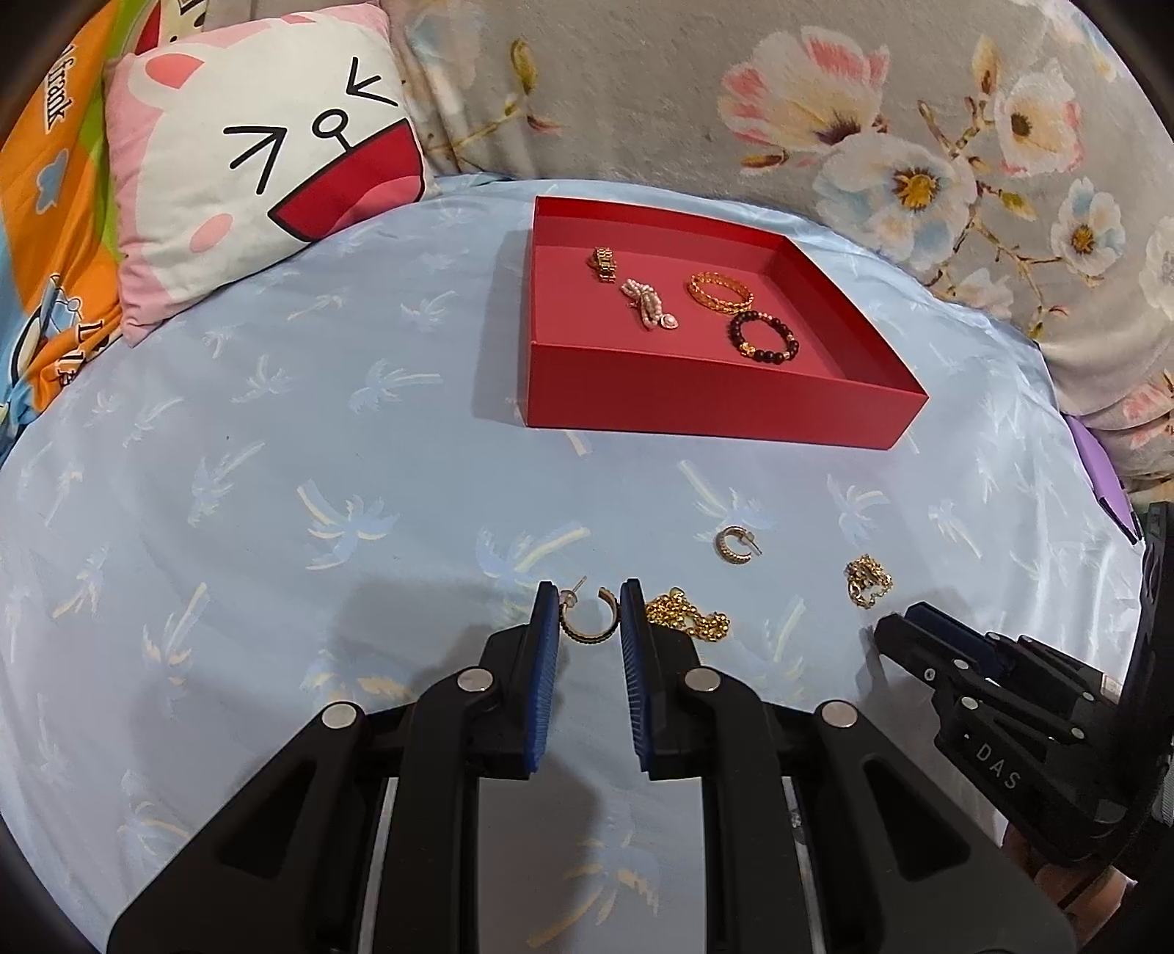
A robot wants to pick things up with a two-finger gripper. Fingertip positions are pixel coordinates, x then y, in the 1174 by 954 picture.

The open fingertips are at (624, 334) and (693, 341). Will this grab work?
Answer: No

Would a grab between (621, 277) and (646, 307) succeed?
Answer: No

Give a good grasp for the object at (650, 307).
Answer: [[605, 307], [674, 299]]

